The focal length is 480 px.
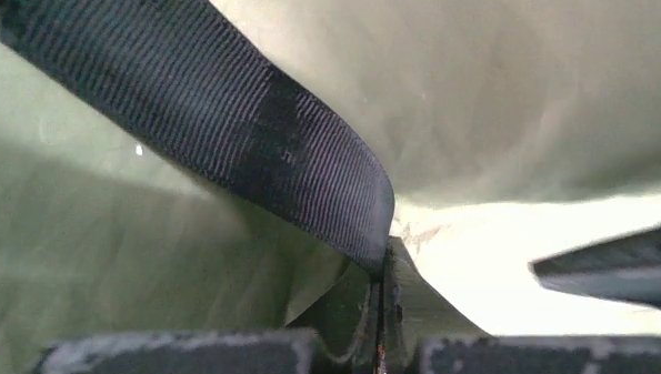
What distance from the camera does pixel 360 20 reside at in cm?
10.7

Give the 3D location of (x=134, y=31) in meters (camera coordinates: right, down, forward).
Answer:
(-0.033, -0.027, 0.086)

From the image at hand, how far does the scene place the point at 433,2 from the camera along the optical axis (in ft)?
0.356

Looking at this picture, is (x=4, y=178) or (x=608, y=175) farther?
(x=608, y=175)

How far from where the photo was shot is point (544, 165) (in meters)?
0.135

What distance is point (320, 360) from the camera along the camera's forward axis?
0.127ft

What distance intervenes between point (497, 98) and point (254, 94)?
6.5 centimetres

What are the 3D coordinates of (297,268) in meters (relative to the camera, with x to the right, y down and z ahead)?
(-0.008, 0.021, 0.125)

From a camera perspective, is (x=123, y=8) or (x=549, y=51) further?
(x=549, y=51)

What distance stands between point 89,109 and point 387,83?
6.6cm

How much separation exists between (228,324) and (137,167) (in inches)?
1.80

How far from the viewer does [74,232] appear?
94 mm

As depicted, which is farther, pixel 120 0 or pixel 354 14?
pixel 354 14

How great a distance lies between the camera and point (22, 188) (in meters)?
0.085

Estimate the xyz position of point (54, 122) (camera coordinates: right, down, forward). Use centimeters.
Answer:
(-4.5, -1.1, 8.5)

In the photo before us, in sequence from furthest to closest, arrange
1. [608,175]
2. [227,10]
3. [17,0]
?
[608,175] > [227,10] > [17,0]

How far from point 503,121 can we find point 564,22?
1.18 inches

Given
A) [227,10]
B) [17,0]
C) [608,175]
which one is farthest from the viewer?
[608,175]

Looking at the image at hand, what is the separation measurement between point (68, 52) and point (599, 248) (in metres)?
0.111

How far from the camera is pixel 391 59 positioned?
0.116m

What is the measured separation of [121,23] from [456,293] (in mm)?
131

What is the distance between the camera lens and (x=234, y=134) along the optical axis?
0.334 feet

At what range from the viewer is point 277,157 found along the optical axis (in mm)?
107
